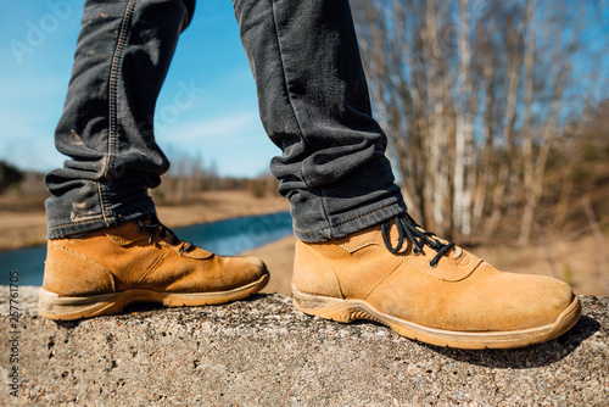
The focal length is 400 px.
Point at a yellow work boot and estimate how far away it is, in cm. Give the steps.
Pixel: (429, 290)
Endpoints: (295, 263), (577, 317)
Apparent size = √((577 - 295)² + (317 - 263)²) = 287 px
Real size ≈ 30.2 cm
Distance = focal length × real size / apparent size = 400 × 30.2 / 287 = 42.1 cm
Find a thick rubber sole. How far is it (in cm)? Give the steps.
Pixel: (434, 334)
Endpoints: (295, 307), (565, 332)
Apparent size = √((565 - 295)² + (332 - 307)²) = 271 px
Real size ≈ 27.4 cm
Distance = focal length × real size / apparent size = 400 × 27.4 / 271 = 40.4 cm
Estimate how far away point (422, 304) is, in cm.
41.3
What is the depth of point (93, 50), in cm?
50.9
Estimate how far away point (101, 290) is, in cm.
51.2
